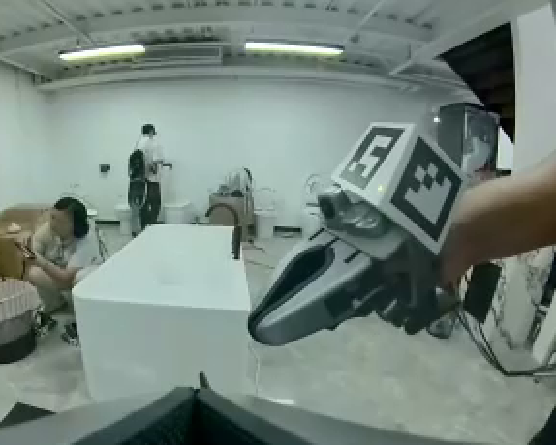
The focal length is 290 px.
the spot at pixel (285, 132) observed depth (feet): 15.3
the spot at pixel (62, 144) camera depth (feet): 13.3
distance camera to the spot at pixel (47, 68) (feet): 11.4
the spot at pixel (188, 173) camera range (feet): 14.9
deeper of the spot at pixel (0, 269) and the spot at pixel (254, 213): spot at pixel (254, 213)
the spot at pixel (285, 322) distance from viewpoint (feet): 0.7
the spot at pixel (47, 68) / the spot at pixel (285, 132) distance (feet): 13.1
